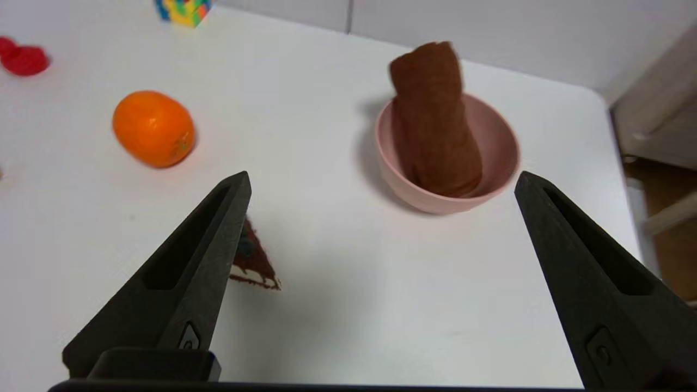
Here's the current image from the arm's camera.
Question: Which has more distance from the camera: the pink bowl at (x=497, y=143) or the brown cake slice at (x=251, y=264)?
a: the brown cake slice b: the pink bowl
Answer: b

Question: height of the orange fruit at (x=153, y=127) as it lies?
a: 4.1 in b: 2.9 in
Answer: b

